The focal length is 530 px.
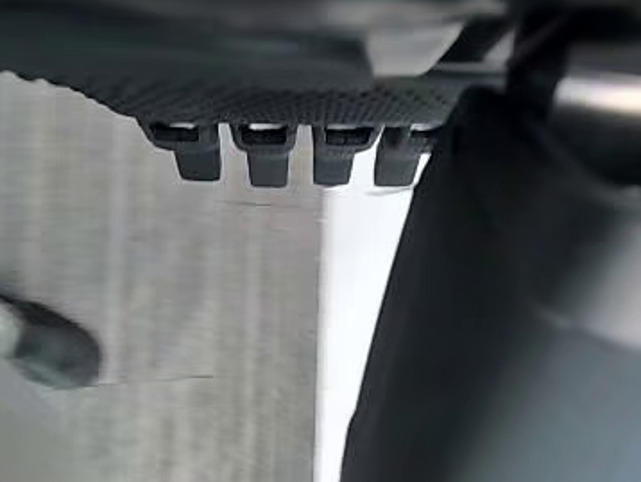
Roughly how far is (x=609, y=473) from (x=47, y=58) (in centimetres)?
7.1

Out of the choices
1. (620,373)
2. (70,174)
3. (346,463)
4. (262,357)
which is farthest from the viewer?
(262,357)

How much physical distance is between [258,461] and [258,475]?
0.74 inches

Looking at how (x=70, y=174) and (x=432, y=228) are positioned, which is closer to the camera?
(x=432, y=228)

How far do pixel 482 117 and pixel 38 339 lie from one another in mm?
581

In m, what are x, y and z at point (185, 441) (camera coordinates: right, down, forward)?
(-0.163, 0.242, 0.638)

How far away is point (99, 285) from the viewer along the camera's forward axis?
1.916 ft

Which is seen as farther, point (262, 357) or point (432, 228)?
point (262, 357)

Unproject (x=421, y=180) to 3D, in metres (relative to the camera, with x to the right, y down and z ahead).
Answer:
(0.012, -0.007, 0.065)

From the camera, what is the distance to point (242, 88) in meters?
0.066

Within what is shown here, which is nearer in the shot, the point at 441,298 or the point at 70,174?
the point at 441,298

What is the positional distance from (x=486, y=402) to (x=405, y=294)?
15 millimetres

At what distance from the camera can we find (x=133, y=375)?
60.5cm

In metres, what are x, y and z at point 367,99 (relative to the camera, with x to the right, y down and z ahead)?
(0.006, -0.019, 0.072)

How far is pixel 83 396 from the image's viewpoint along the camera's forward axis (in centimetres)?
57.8

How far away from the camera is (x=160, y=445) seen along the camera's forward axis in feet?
2.040

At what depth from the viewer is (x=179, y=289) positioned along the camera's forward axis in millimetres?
631

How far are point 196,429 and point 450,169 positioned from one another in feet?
2.147

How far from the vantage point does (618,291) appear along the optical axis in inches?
1.75

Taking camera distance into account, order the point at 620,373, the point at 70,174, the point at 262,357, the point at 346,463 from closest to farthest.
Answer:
the point at 620,373 → the point at 346,463 → the point at 70,174 → the point at 262,357

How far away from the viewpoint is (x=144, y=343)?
2.003 feet

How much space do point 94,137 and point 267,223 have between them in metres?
0.231

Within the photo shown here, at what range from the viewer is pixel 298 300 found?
714mm
